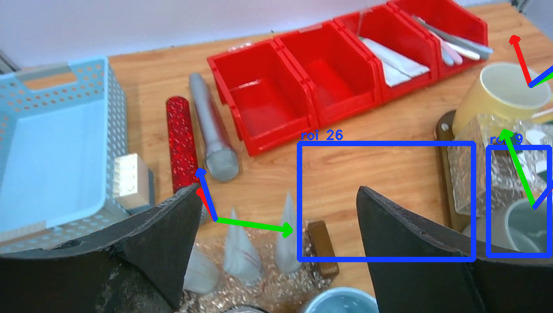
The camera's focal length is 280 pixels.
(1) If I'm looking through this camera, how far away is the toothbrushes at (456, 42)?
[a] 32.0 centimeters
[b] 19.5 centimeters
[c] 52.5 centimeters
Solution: c
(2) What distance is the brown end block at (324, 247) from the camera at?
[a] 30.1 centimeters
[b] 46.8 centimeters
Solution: a
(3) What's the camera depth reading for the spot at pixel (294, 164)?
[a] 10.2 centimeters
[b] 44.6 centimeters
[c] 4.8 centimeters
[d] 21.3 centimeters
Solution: b
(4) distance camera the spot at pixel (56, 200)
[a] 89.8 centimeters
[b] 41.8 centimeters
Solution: b
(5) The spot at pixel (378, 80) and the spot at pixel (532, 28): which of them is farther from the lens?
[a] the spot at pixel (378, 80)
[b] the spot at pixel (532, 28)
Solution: b
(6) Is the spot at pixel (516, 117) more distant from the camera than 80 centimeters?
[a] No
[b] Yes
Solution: a
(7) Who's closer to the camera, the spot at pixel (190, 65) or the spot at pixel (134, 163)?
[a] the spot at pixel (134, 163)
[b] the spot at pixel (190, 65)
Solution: a
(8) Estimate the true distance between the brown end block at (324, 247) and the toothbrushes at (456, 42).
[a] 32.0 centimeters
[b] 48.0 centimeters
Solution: b
